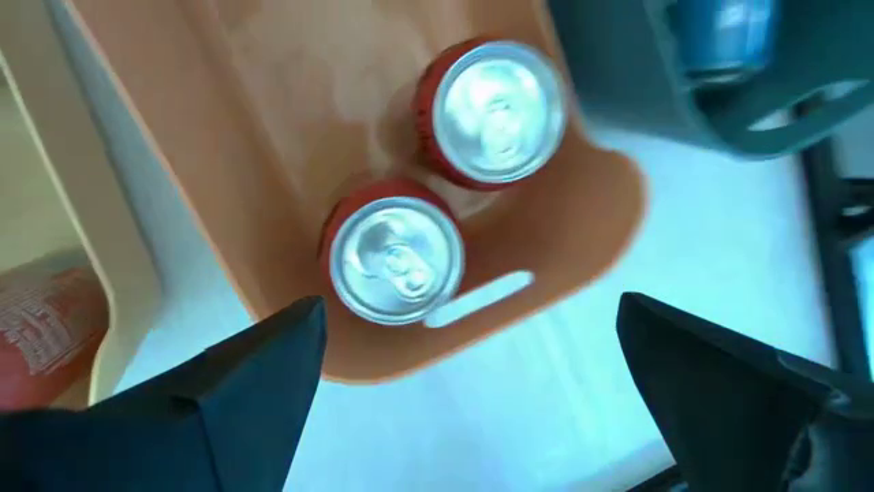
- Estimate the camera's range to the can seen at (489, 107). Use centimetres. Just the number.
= 17.1
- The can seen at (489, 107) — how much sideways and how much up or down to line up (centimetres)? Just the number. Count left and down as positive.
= [-0.9, -4.6]
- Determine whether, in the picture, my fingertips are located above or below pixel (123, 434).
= above
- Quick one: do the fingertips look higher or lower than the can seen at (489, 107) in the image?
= lower
